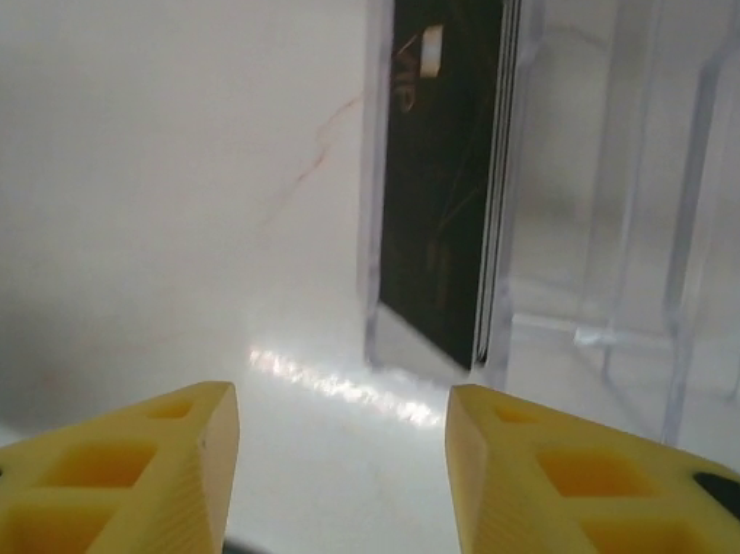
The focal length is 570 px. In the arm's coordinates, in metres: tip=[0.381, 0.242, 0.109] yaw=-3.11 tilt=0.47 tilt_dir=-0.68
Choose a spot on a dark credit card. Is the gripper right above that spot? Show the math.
Dark credit card: at (448, 121)
Spot straight below the gripper: (422, 300)
Gap right in the picture: about 0.005 m
Gap up in the picture: about 0.046 m
Picture right, in the arm's axes = (cos(yaw), sin(yaw)) = (cos(-3.11), sin(-3.11)) = (-1.000, -0.032)
Picture up, in the arm's axes = (-sin(yaw), cos(yaw)) = (0.032, -1.000)
Move = gap right * picture right + gap up * picture up = 0.005 * (-1.000, -0.032) + 0.046 * (0.032, -1.000) = (-0.004, -0.046) m
Goal = tip + move = (0.381, 0.242) + (-0.004, -0.046) = (0.377, 0.196) m
Distance to move = sqrt((-0.004)^2 + (-0.046)^2) = 0.046 m
Lined up (within 0.02 m)? 0.046 >= 0.02, so no
